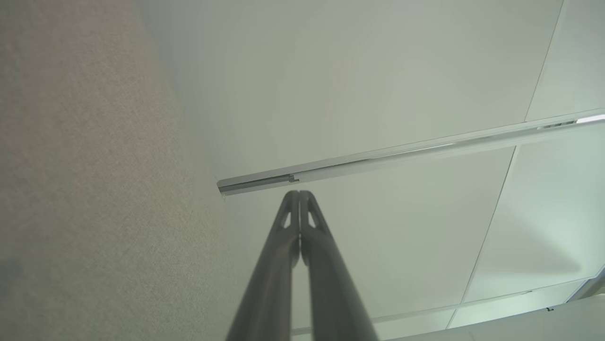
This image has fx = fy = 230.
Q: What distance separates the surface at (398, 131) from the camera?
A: 72.2 cm.
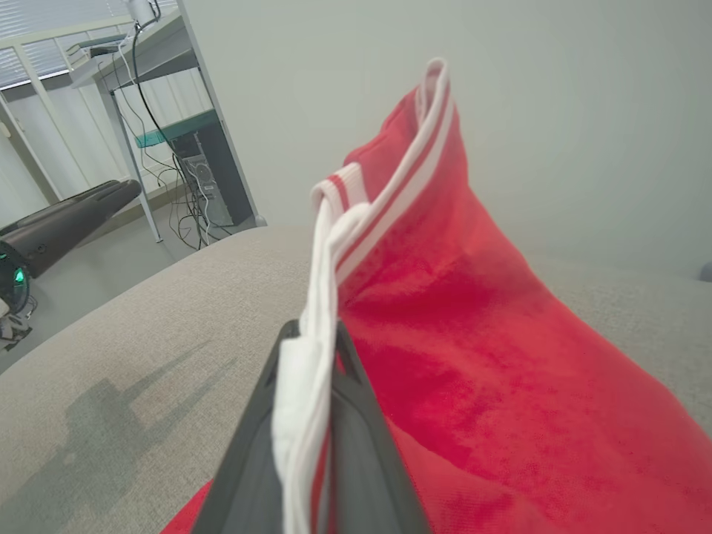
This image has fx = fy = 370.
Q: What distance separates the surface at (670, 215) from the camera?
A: 51.9 cm.
